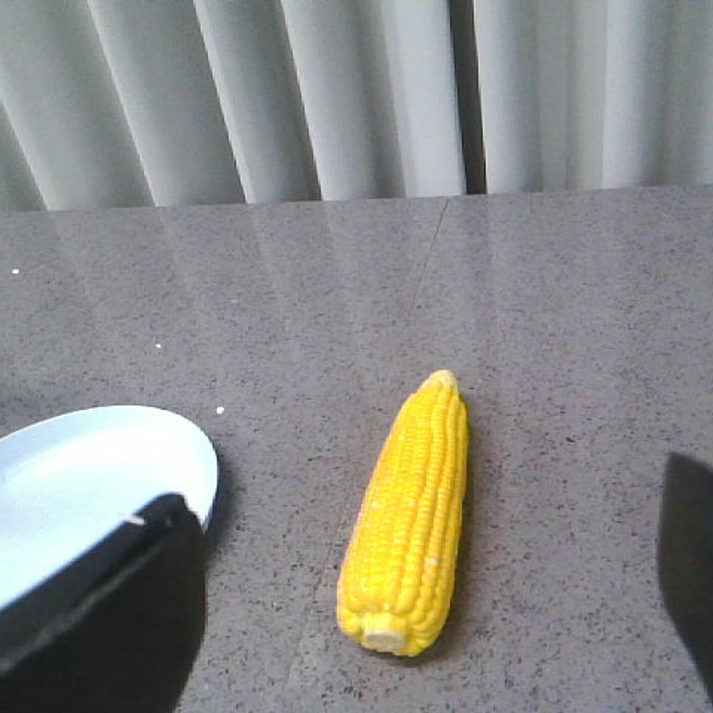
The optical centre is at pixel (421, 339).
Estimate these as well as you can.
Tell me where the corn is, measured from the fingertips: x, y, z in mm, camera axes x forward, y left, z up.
194, 15, -72
